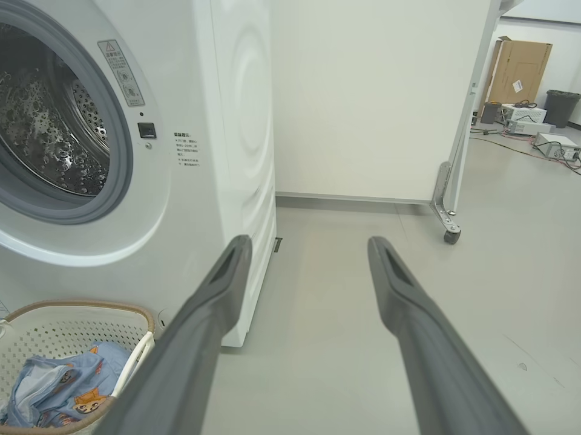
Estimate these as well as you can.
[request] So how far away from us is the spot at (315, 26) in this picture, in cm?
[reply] About 82.0 cm.
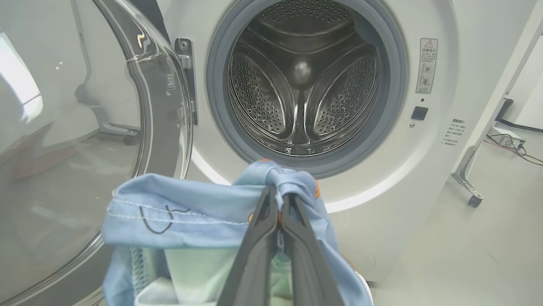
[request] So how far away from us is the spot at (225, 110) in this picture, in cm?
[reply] About 41.2 cm.
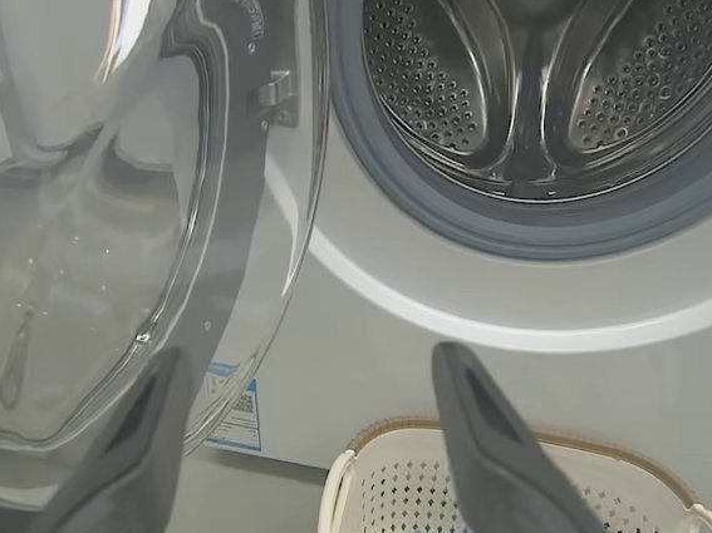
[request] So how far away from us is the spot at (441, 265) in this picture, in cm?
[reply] About 51.6 cm.
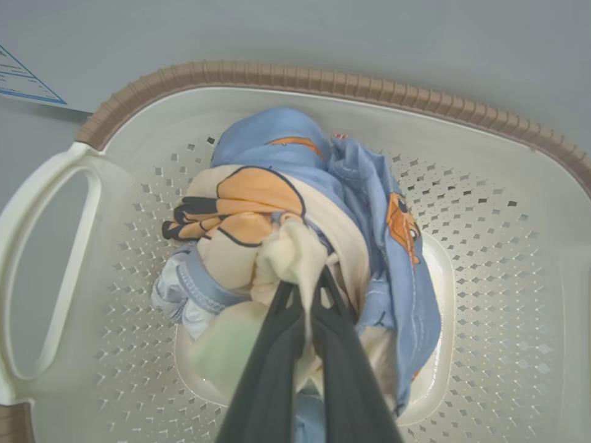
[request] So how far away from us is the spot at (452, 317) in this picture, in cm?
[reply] About 23.0 cm.
